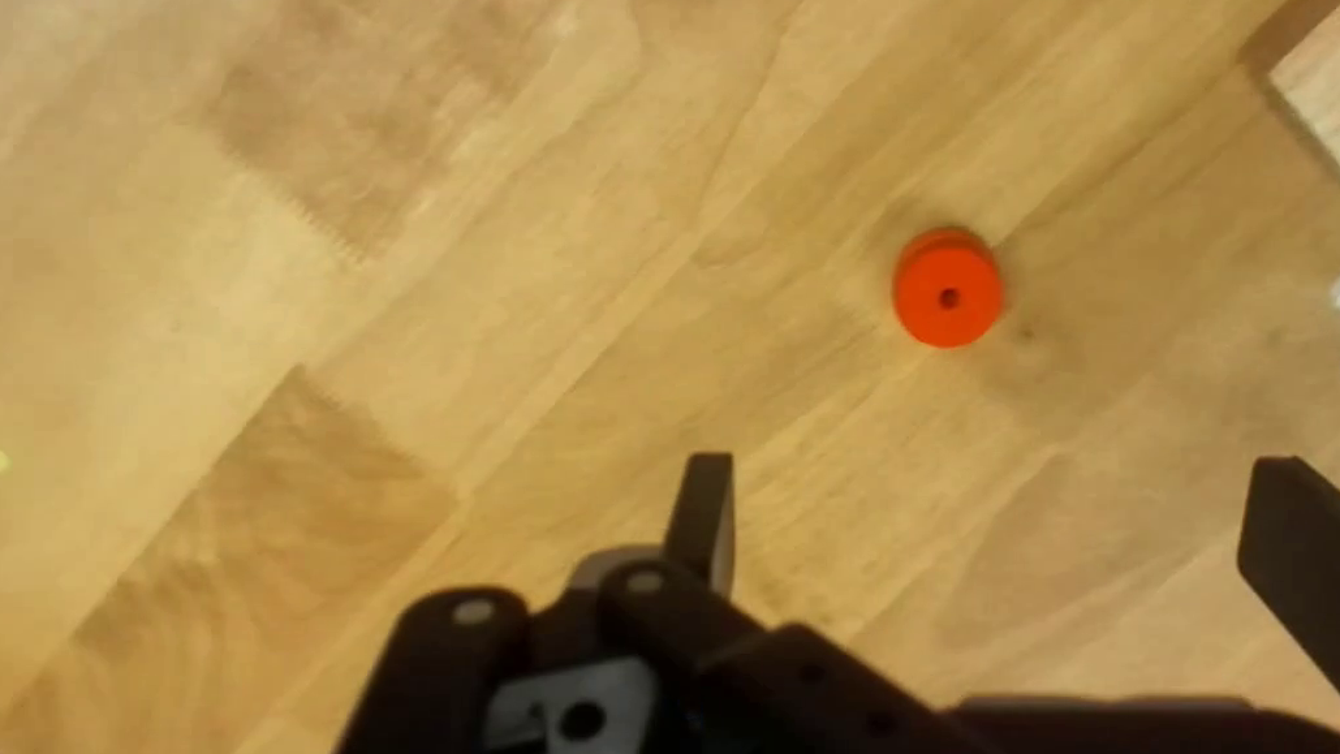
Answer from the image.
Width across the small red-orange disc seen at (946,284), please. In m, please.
Probably around 0.037 m.

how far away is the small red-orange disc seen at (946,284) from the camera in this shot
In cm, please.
That's 32.2 cm.

